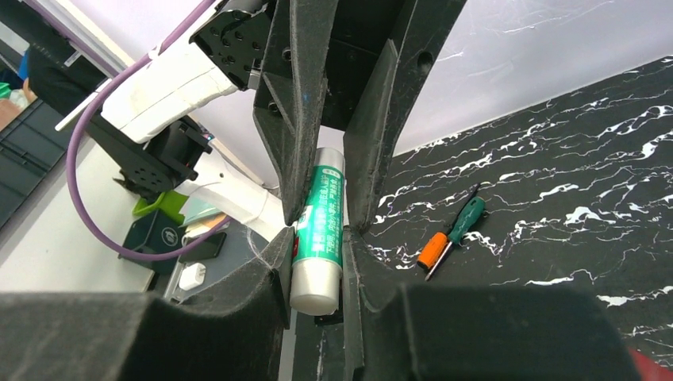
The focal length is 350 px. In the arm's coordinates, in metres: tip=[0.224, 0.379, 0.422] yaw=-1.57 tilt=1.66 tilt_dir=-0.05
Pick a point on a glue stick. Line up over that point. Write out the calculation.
Glue stick: at (316, 255)
Spot straight below the gripper: (318, 234)
Gap right in the picture ≈ 0.006 m
Gap up in the picture ≈ -0.020 m
Picture right, in the arm's axes = (cos(yaw), sin(yaw)) = (cos(-1.57), sin(-1.57)) = (0.001, -1.000)
Picture up, in the arm's axes = (-sin(yaw), cos(yaw)) = (1.000, 0.001)
Move = gap right * picture right + gap up * picture up = 0.006 * (0.001, -1.000) + (-0.020) * (1.000, 0.001) = (-0.020, -0.006) m
Target = tip + move = (0.224, 0.379) + (-0.020, -0.006) = (0.204, 0.373) m
Length of the move = sqrt((-0.020)^2 + (-0.006)^2) = 0.021 m
Lined up before the move (within 0.02 m)? 0.021 >= 0.02, so no
